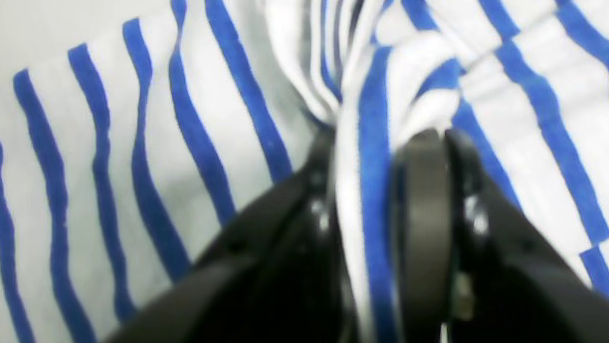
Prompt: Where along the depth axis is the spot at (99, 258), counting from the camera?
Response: 0.188 m

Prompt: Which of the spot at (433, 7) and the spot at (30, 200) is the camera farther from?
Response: the spot at (30, 200)

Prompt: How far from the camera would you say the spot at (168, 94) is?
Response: 0.178 m

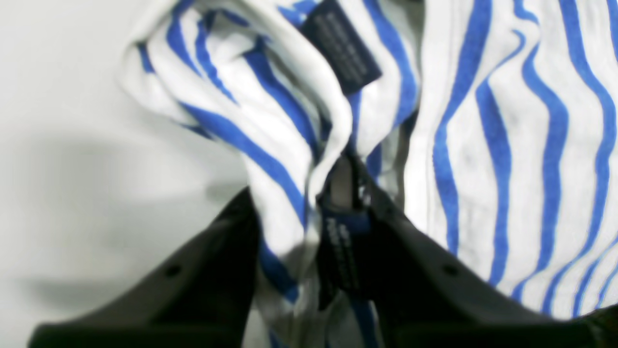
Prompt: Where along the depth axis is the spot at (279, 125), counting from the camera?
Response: 0.092 m

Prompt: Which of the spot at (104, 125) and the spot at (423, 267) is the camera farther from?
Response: the spot at (104, 125)

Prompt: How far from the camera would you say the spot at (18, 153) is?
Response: 0.105 m

